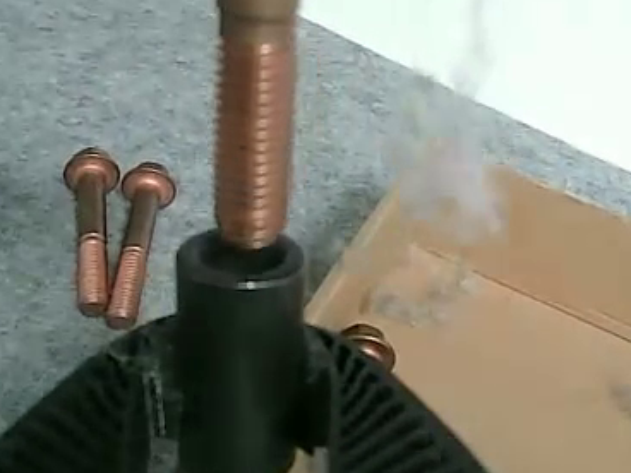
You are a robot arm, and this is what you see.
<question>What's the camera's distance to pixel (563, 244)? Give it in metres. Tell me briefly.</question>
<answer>Pixel (563, 244) sits 0.309 m from the camera.</answer>
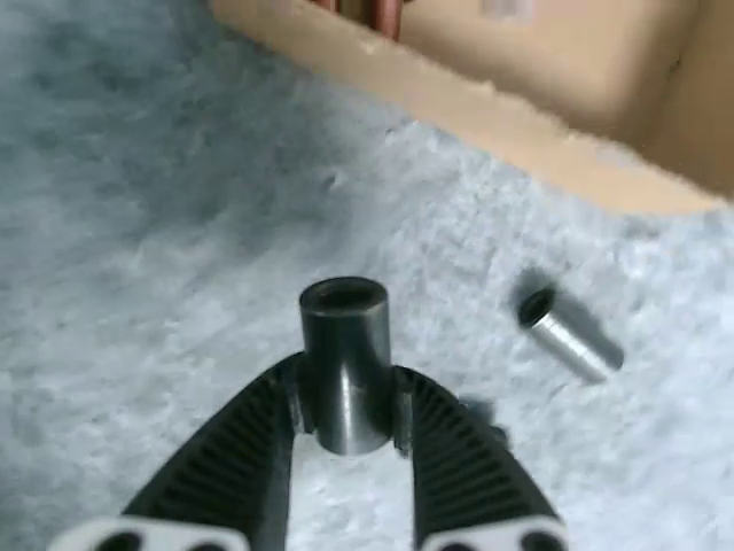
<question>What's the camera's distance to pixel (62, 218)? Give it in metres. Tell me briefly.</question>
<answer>Pixel (62, 218) sits 0.155 m from the camera.</answer>
